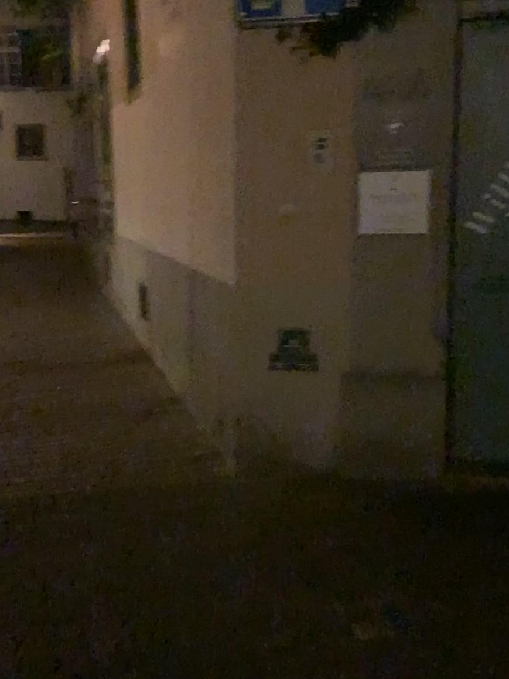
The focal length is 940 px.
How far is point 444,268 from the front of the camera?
13.8 feet

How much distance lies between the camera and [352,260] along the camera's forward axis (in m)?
4.32

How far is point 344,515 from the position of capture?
3.91 meters

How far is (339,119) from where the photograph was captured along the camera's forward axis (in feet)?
14.4

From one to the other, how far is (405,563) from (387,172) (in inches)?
67.9

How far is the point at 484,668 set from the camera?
2715 millimetres

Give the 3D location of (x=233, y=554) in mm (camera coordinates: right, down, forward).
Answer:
(-78, 818, 3565)

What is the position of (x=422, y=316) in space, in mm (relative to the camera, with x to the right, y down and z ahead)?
(756, -100, 4235)

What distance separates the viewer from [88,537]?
3770 mm

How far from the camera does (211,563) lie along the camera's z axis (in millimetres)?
3491

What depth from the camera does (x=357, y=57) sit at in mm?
4187

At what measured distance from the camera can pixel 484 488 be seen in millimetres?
4155

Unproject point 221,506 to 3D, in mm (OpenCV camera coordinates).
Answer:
(-146, 724, 4072)
